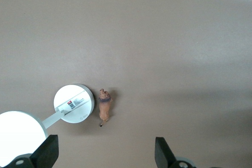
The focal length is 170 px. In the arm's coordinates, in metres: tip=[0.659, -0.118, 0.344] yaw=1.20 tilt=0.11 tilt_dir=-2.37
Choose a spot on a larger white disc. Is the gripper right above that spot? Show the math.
Larger white disc: at (13, 137)
Going straight down, the gripper lands at: (125, 98)
Error right in the picture ≈ -0.204 m
Error up in the picture ≈ -0.046 m
Picture right, in the arm's axes = (cos(yaw), sin(yaw)) = (cos(1.20), sin(1.20)) = (0.362, 0.932)
Picture up, in the arm's axes = (-sin(yaw), cos(yaw)) = (-0.932, 0.362)
Move = error right * picture right + error up * picture up = -0.204 * (0.362, 0.932) + (-0.046) * (-0.932, 0.362) = (-0.031, -0.207) m
New position = tip + move = (0.659, -0.118) + (-0.031, -0.207) = (0.628, -0.325) m
Distance to move = sqrt((-0.031)^2 + (-0.207)^2) = 0.209 m
Lined up (within 0.02 m)? 0.209 >= 0.02, so no
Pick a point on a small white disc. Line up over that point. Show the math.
Small white disc: at (73, 103)
Going straight down, the gripper lands at: (125, 98)
Error right in the picture ≈ -0.156 m
Error up in the picture ≈ -0.011 m
Picture right, in the arm's axes = (cos(yaw), sin(yaw)) = (cos(1.20), sin(1.20)) = (0.362, 0.932)
Picture up, in the arm's axes = (-sin(yaw), cos(yaw)) = (-0.932, 0.362)
Move = error right * picture right + error up * picture up = -0.156 * (0.362, 0.932) + (-0.011) * (-0.932, 0.362) = (-0.046, -0.149) m
New position = tip + move = (0.659, -0.118) + (-0.046, -0.149) = (0.613, -0.267) m
Distance to move = sqrt((-0.046)^2 + (-0.149)^2) = 0.156 m
Lined up before moving (within 0.02 m)? 0.156 >= 0.02, so no
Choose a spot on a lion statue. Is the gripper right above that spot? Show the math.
Lion statue: at (105, 110)
Going straight down, the gripper lands at: (125, 98)
Error right in the picture ≈ -0.054 m
Error up in the picture ≈ -0.024 m
Picture right, in the arm's axes = (cos(yaw), sin(yaw)) = (cos(1.20), sin(1.20)) = (0.362, 0.932)
Picture up, in the arm's axes = (-sin(yaw), cos(yaw)) = (-0.932, 0.362)
Move = error right * picture right + error up * picture up = -0.054 * (0.362, 0.932) + (-0.024) * (-0.932, 0.362) = (0.003, -0.059) m
New position = tip + move = (0.659, -0.118) + (0.003, -0.059) = (0.662, -0.177) m
Distance to move = sqrt(0.003^2 + (-0.059)^2) = 0.059 m
Lined up (within 0.02 m)? 0.059 >= 0.02, so no
